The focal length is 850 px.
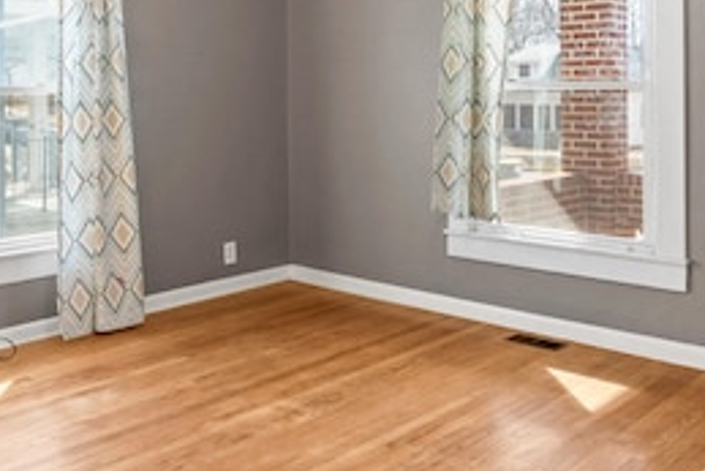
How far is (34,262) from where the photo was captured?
14.4 ft

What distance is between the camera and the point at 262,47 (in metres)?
5.30

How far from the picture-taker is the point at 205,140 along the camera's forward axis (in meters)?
5.05

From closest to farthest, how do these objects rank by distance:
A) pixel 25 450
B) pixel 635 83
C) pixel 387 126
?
pixel 25 450
pixel 635 83
pixel 387 126

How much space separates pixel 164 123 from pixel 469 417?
97.4 inches

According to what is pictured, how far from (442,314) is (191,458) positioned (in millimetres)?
2092

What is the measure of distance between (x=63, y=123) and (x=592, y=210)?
2683 mm

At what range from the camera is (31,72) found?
4286 mm

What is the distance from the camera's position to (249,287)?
17.8 feet

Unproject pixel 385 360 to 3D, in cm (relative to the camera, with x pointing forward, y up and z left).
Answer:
(410, -56, -16)

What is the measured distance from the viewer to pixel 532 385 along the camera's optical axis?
147 inches

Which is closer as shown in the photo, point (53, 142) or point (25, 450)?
point (25, 450)

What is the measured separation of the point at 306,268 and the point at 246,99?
117 centimetres

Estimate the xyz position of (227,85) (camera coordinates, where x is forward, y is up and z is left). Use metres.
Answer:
(5.12, 0.93, 0.76)

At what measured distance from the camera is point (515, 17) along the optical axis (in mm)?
4345

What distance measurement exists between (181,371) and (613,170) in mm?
2252

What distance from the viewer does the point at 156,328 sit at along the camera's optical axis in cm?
464

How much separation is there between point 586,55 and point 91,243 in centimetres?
267

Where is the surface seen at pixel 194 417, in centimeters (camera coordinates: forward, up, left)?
(345, -68, 61)

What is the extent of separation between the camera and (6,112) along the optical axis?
13.9ft

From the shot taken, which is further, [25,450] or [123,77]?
[123,77]

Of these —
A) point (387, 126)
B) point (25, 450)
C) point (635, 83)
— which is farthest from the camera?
point (387, 126)
